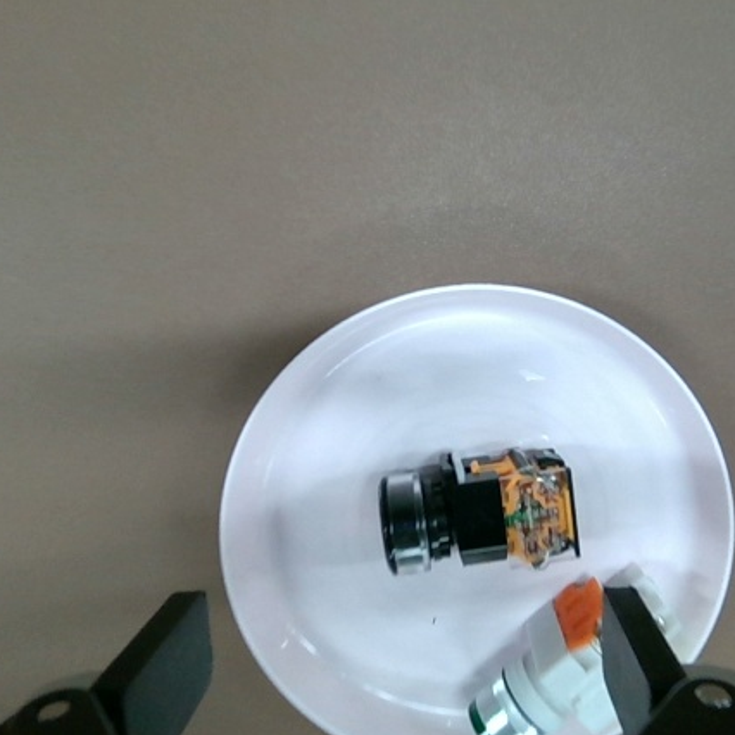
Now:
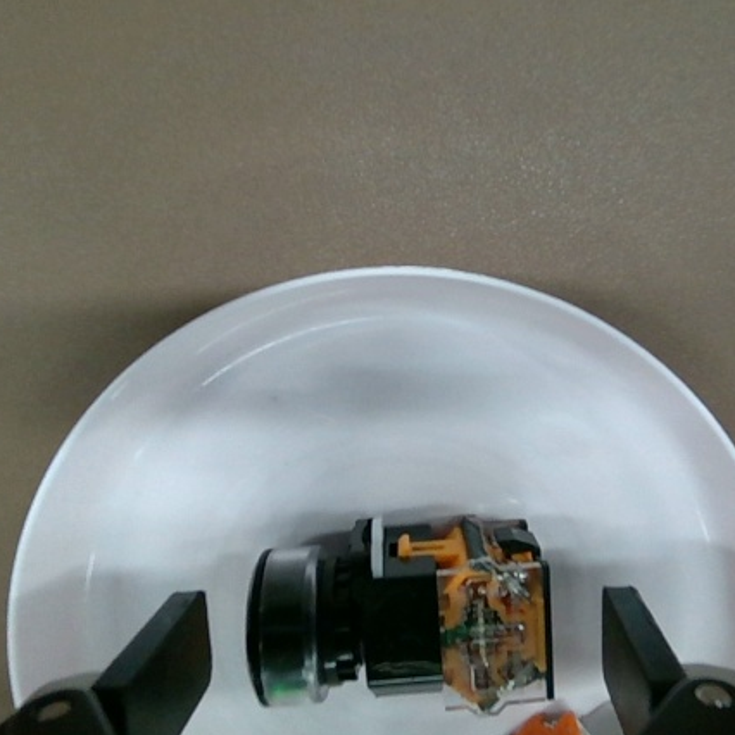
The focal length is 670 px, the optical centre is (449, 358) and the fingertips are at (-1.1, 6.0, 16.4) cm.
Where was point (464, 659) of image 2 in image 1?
[520, 535]
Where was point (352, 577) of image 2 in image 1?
[444, 487]
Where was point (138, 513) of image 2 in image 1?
[291, 463]
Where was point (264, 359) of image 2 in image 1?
[370, 352]
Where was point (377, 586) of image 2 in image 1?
[461, 490]
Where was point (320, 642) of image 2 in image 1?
[428, 529]
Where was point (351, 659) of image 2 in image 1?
[448, 541]
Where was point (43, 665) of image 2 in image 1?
[239, 569]
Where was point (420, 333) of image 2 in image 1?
[473, 327]
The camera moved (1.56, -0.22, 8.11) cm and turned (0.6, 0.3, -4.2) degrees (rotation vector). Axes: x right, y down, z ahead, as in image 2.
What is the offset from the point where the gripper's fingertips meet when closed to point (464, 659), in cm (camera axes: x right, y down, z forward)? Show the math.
In image 1: (520, 535)
Lens distortion: small
Corrected for the turn = (520, 535) rotated by (-0.6, -0.3, 4.2) degrees = (503, 547)
Parallax in y = 547 - 659 = -112 px
Pixels from centre = 547 - 358 = 189 px
Depth = (focal length × move down - pixels from centre × move ahead) / parallax = (670 × (-0.22) - 189 × 8.11) / (-112) = (-147.4 - 1532.79) / (-112) = -1680.19 / (-112) = 15.0 cm
Right of the camera = (x - centre x) × depth / focal length = (464 - 449) × 15.0 / 670 = 0.3 cm
Down from the camera = (y - centre y) × depth / focal length = (659 - 358) × 15.0 / 670 = 6.7 cm
Offset = (right, down, depth) - fingertips = (0.3, 6.7, 15.0) - (-1.1, 6.0, 16.4) = (1.4, 0.7, -1.4) cm
Between the fingers? yes
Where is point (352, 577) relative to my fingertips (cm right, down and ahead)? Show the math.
In image 1: (444, 487)
Lens distortion: small
Corrected for the turn = (444, 487) rotated by (-0.6, -0.3, 4.2) degrees = (431, 493)
Parallax in y = 493 - 577 = -84 px
Pixels from centre = 493 - 358 = 135 px
Depth = (focal length × move down - pixels from centre × move ahead) / parallax = (670 × (-0.22) - 135 × 8.11) / (-84) = (-147.4 - 1094.85) / (-84) = -1242.25 / (-84) = 14.8 cm
Right of the camera = (x - centre x) × depth / focal length = (352 - 449) × 14.8 / 670 = -2.1 cm
Down from the camera = (y - centre y) × depth / focal length = (577 - 358) × 14.8 / 670 = 4.8 cm
Offset = (right, down, depth) - fingertips = (-2.1, 4.8, 14.8) - (-1.1, 6.0, 16.4) = (-1.0, -1.2, -1.6) cm
Between the fingers? maybe
